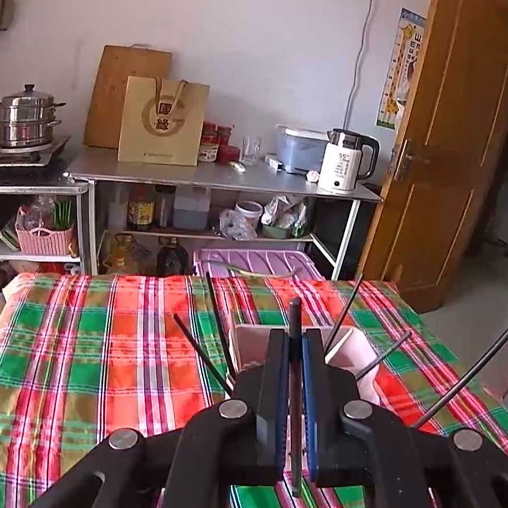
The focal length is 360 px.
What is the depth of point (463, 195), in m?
1.735
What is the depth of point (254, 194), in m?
1.687
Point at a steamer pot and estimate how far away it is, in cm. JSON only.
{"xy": [25, 117], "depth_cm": 90.8}
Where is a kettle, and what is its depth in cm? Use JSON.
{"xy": [348, 161], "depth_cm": 130.7}
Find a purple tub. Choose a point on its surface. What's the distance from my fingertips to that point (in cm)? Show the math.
Where the fingertips would meet: pixel (296, 339), depth: about 13.1 cm
Purple tub: pixel (256, 261), depth: about 155.4 cm
Ahead = object depth - fingertip depth = 155.4 - 13.1 = 142.3 cm
Right of the fingertips: about -18.1 cm
Down from the fingertips: about 2.8 cm
Straight-line distance = sqrt(ahead^2 + right^2 + down^2) = sqrt(142.3^2 + (-18.1)^2 + 2.8^2) = 143.5 cm
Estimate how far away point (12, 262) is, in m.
1.090
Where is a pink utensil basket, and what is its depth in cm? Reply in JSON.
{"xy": [351, 352], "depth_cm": 38.7}
